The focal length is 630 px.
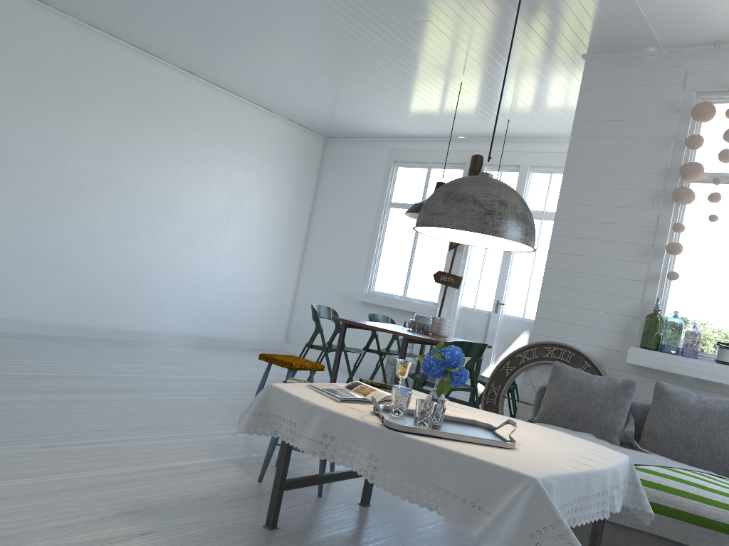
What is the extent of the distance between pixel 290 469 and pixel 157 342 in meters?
5.16

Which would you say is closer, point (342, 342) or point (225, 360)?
point (342, 342)

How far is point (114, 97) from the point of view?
7735mm

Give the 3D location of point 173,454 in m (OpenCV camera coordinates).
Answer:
(-1.20, 1.07, 3.96)

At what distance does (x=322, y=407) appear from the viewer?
9.04ft

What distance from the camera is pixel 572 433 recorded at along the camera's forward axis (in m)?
4.38

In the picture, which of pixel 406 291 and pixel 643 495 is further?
pixel 406 291

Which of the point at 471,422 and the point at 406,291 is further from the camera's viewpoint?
the point at 406,291

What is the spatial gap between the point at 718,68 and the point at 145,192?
6549mm

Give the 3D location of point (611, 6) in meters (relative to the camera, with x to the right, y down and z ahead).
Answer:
(1.83, -2.07, 4.68)

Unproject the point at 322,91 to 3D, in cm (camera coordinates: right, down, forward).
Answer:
(-55, -249, 814)

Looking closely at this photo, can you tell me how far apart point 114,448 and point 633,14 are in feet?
15.6

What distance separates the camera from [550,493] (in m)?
2.28

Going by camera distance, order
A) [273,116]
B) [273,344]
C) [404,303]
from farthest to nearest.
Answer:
1. [273,344]
2. [273,116]
3. [404,303]

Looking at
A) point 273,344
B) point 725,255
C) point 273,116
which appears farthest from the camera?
point 273,344

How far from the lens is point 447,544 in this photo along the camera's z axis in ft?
11.0

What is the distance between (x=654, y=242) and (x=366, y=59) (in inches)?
138

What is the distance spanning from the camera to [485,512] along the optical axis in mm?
2306

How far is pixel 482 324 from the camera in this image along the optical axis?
852cm

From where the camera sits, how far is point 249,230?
9.70 metres

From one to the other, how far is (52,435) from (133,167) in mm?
4958

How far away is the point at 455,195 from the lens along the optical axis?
9.43 ft

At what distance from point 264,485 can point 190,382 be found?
2.91 m
